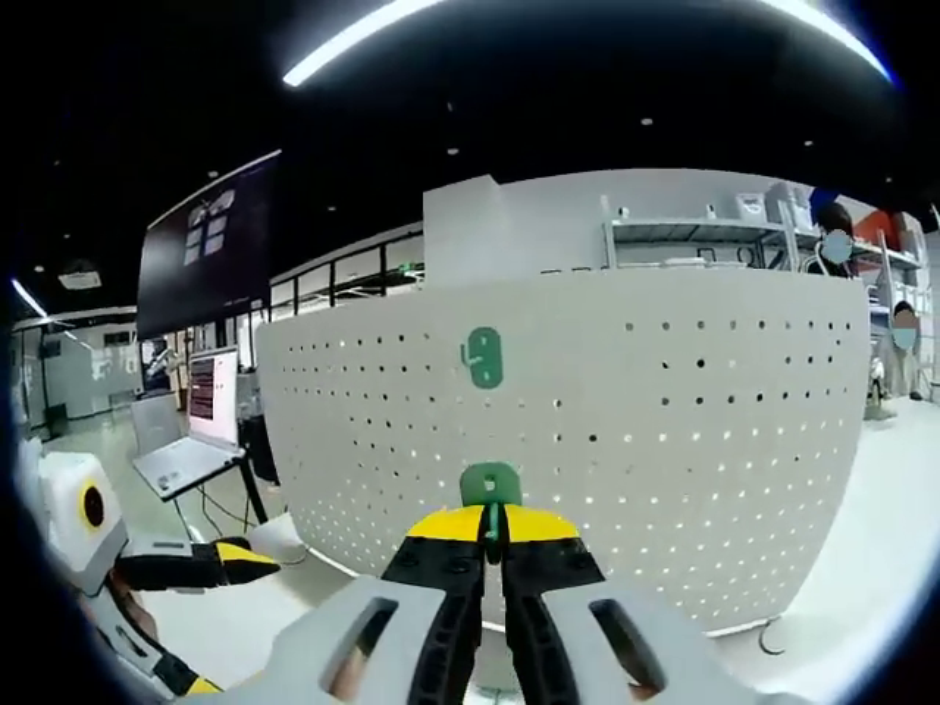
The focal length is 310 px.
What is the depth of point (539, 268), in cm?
261.2
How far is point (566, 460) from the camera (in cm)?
21.7
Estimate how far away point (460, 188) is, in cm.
269.1
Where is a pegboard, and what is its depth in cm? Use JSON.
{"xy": [661, 426], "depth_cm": 18.9}
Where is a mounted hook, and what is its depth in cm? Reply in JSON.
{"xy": [481, 356], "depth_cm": 23.3}
